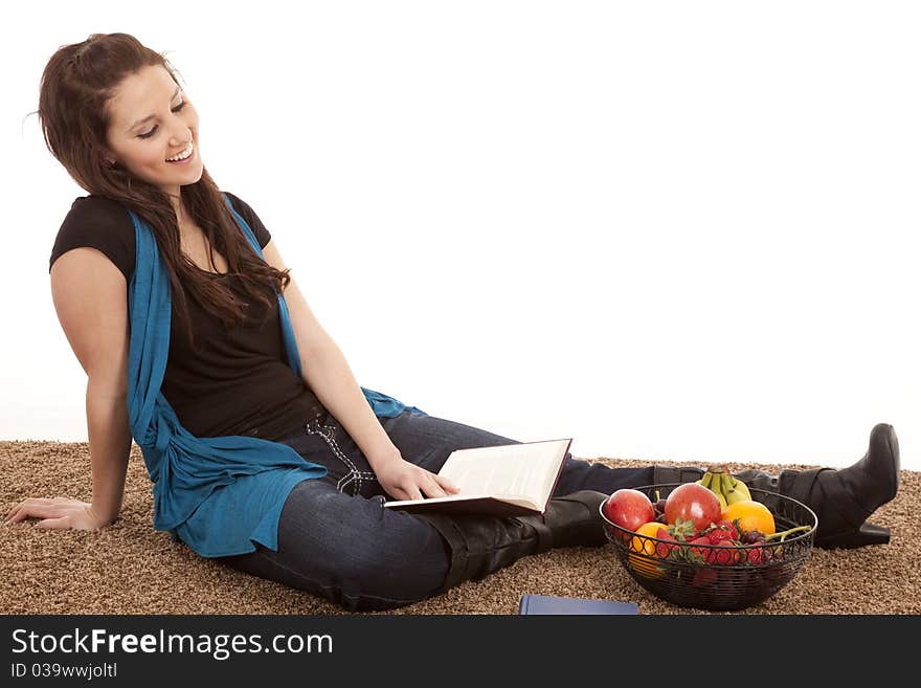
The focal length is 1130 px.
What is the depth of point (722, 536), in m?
1.703
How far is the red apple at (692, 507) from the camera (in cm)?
175.7
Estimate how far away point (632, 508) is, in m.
1.823
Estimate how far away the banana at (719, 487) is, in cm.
184.6
